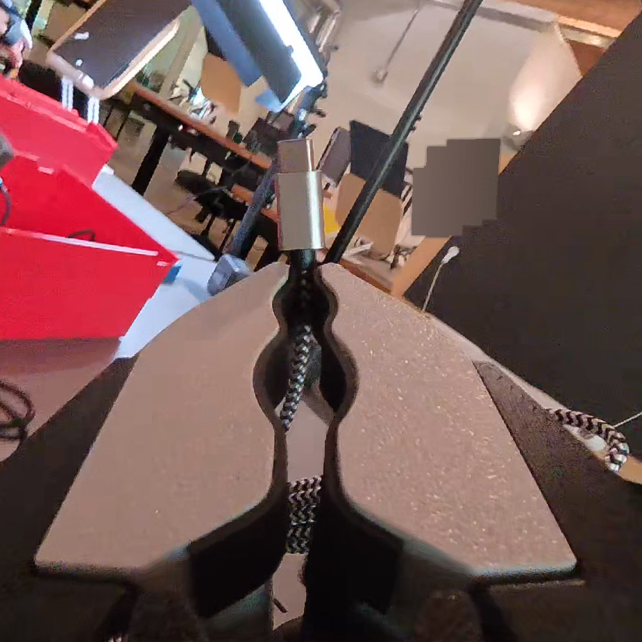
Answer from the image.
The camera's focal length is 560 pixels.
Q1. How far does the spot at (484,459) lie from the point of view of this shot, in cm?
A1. Looks like 7.9 cm.

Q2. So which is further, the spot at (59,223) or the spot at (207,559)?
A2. The spot at (59,223) is further.

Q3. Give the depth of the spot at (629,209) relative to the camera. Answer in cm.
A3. Estimated at 56.9 cm.

